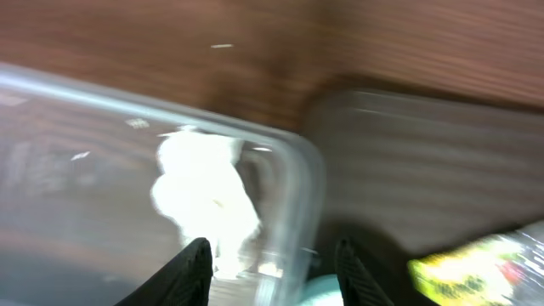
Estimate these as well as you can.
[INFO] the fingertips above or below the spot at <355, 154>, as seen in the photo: below
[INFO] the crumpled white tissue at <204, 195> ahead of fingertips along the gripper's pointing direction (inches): 4
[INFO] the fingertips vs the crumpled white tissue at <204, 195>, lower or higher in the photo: lower
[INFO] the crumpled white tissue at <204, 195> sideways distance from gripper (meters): left by 0.05
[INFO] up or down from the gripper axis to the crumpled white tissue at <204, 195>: down
